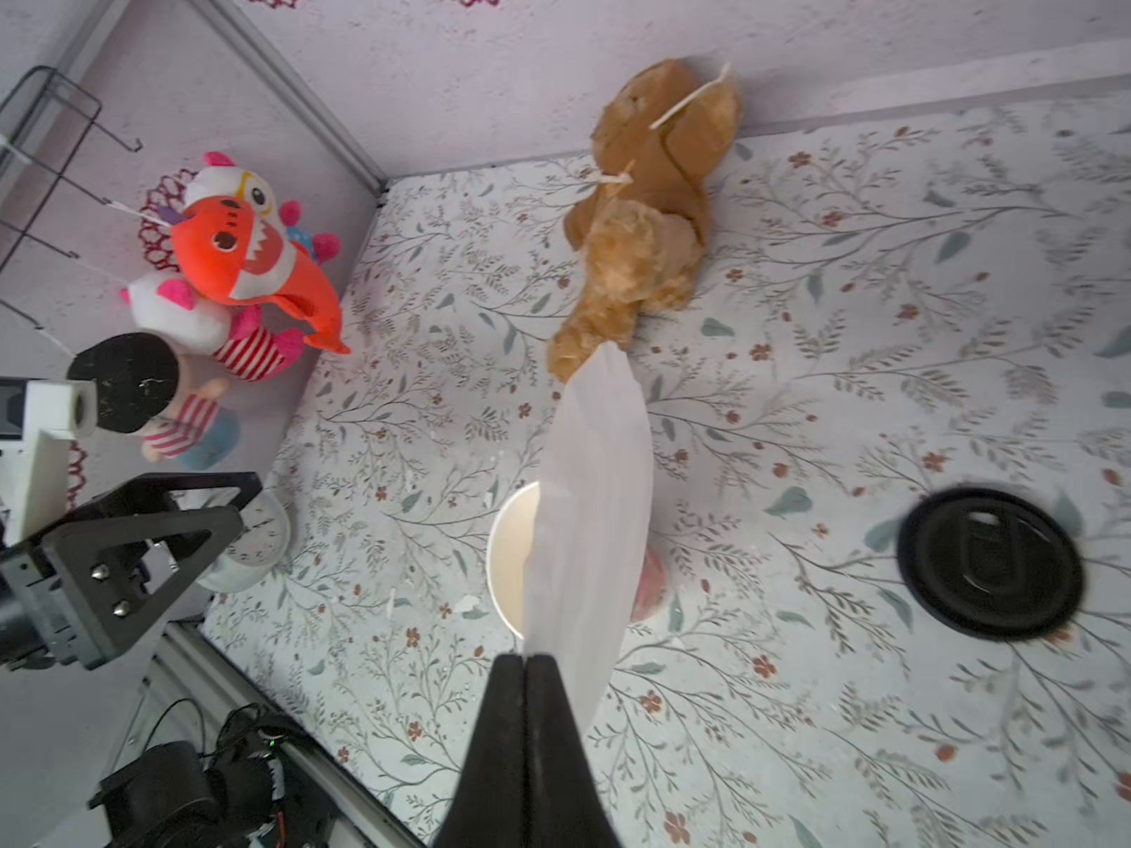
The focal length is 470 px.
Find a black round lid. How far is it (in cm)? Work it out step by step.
Pixel: (988, 562)
Edge pixels: (972, 636), (1008, 493)
Span in the image = sqrt((1008 - 972)^2 + (636 - 493)^2) = 147 px
Real span: about 9.0 cm
Distance = focal length * real span / span in the image = 470 * 9.0 / 147 = 28.8 cm
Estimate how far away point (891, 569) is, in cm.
33.4
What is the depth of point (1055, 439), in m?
0.317
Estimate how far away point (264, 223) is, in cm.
58.1
